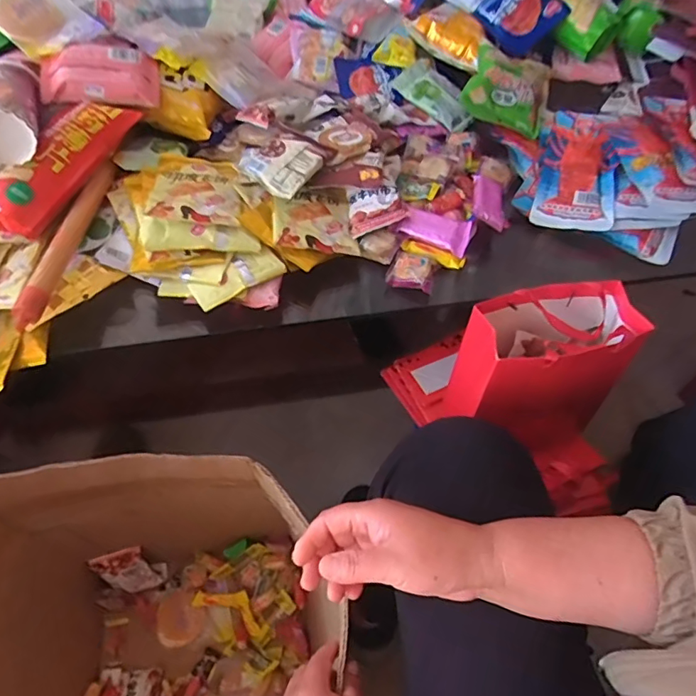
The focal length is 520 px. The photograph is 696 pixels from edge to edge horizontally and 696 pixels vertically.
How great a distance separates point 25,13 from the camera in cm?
66.0

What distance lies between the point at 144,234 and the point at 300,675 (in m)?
0.47

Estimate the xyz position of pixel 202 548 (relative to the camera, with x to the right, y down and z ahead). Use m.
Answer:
(-0.249, 0.342, 0.889)

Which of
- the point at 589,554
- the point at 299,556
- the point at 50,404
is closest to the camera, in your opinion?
the point at 589,554

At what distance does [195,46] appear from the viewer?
2.497 ft

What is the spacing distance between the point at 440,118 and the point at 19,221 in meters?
0.58

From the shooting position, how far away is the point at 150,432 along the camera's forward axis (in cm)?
101.4

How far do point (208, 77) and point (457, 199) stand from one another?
39.1cm

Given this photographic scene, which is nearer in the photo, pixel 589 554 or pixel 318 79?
pixel 589 554

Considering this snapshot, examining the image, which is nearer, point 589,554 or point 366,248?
point 589,554

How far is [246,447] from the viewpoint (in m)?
1.05

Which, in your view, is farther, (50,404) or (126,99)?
(50,404)

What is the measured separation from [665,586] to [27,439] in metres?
1.03

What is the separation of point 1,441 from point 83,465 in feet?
1.75

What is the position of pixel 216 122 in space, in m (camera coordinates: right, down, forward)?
(-0.196, -0.335, 0.775)

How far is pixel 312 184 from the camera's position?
0.67 meters

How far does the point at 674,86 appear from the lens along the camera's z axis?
746 millimetres

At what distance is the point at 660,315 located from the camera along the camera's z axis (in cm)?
106.3

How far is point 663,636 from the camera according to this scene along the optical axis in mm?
361

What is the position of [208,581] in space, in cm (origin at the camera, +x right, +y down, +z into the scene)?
(-23.2, 38.8, 86.7)

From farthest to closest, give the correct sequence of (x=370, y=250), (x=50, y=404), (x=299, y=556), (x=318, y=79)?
(x=50, y=404), (x=318, y=79), (x=370, y=250), (x=299, y=556)

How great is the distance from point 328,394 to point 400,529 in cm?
68.6

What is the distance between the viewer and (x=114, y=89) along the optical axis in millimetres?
645
